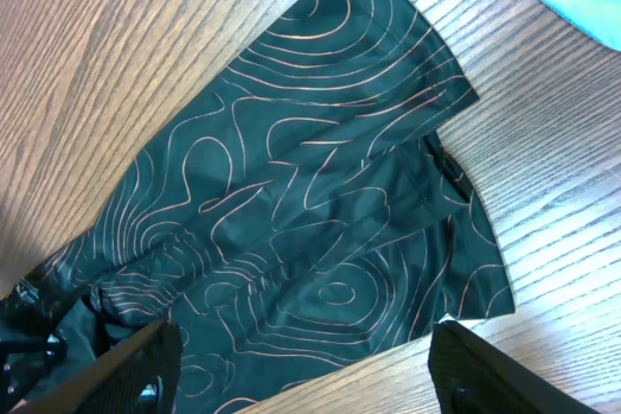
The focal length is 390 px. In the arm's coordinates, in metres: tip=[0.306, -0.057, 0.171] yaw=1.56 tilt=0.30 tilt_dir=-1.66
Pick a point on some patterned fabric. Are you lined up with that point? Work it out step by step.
Patterned fabric: at (290, 231)
Spot straight below the gripper: (384, 155)
Gap right in the image ≈ -0.065 m
Gap up in the image ≈ -0.067 m
Image right, in the arm's axes = (cos(yaw), sin(yaw)) = (cos(1.56), sin(1.56)) = (0.011, 1.000)
Image up, in the arm's axes = (-sin(yaw), cos(yaw)) = (-1.000, 0.011)
Move = gap right × image right + gap up × image up = -0.065 × (0.011, 1.000) + (-0.067) × (-1.000, 0.011) = (0.066, -0.066) m
New position = tip + move = (0.306, -0.057) + (0.066, -0.066) = (0.372, -0.123) m
Length of the move = √(0.066² + (-0.066)²) = 0.093 m
Lined up (within 0.02 m)? 0.093 ≥ 0.02, so no
